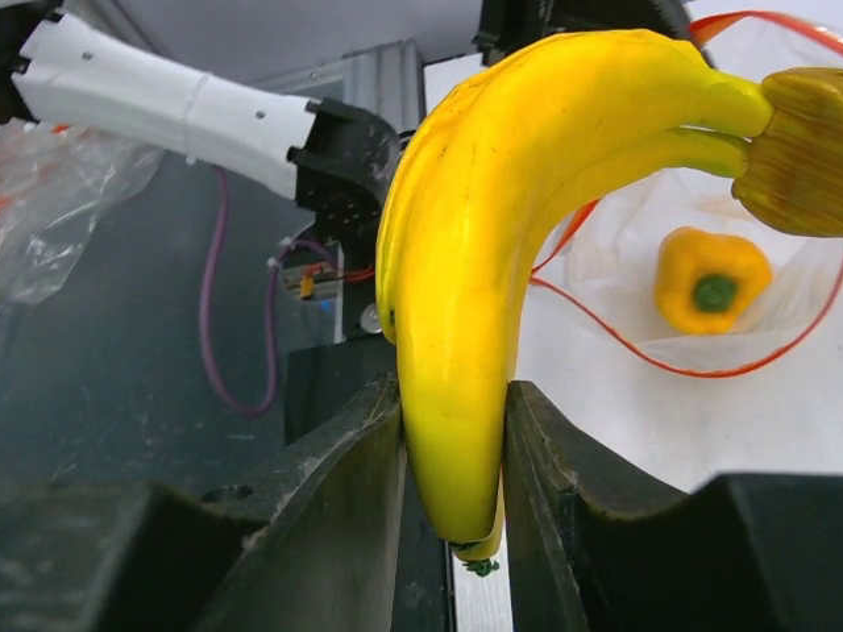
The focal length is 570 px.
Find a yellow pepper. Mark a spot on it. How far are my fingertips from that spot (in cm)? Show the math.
Where the fingertips would meet: at (454, 383), depth ≈ 14.9 cm
Yellow pepper: at (714, 269), depth ≈ 39.1 cm
Forward = object depth - fingertip depth = 39.1 - 14.9 = 24.2 cm
Right of the fingertips ≈ 17.5 cm
Down from the fingertips ≈ -4.9 cm
Straight-line distance = sqrt(forward^2 + right^2 + down^2) = sqrt(24.2^2 + 17.5^2 + (-4.9)^2) = 30.3 cm
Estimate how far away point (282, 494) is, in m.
0.07
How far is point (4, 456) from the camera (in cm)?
54.0
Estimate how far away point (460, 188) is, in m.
0.14
